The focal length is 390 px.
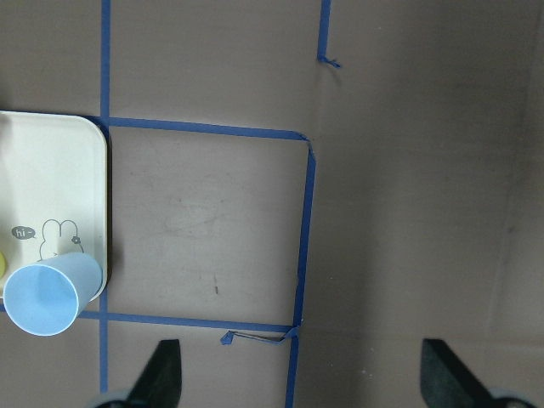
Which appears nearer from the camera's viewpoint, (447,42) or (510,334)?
(447,42)

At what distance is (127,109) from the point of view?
17.43 inches

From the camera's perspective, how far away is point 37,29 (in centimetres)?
42.8

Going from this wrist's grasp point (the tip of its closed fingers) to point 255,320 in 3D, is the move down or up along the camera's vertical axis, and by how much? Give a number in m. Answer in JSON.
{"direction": "down", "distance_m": 0.087}

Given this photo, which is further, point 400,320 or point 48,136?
point 400,320

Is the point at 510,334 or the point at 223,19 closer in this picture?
the point at 223,19

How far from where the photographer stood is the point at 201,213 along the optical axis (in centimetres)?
46.3

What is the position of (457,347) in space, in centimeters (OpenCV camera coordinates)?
(22.9, 18.1, 49.4)

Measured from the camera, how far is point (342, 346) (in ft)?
1.614

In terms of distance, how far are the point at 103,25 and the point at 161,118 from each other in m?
0.115

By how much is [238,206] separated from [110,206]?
0.493 feet

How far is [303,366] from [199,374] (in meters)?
0.132

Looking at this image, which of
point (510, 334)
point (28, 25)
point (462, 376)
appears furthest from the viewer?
point (510, 334)

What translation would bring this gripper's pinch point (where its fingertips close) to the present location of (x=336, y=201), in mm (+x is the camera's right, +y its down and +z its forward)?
(59, -60, 301)

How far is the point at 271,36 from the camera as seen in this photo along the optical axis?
0.431 meters

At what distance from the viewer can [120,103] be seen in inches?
17.38

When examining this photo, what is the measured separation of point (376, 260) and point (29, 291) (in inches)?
15.22

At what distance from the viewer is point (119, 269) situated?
0.474 meters

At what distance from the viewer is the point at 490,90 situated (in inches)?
17.37

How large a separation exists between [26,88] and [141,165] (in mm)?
151

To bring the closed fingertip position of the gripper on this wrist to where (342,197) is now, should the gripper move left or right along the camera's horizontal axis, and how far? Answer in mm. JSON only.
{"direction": "right", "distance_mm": 66}

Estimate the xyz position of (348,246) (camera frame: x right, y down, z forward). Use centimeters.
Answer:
(8.7, 5.1, 47.0)

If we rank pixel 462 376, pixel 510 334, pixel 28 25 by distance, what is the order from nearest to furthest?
1. pixel 462 376
2. pixel 28 25
3. pixel 510 334

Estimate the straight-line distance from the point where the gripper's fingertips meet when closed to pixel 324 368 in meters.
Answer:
0.372

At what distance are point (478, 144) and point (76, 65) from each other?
0.462 meters

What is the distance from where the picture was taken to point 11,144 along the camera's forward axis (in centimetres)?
44.7

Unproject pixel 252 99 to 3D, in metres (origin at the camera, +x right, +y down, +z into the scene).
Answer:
(-0.026, -0.117, 0.441)
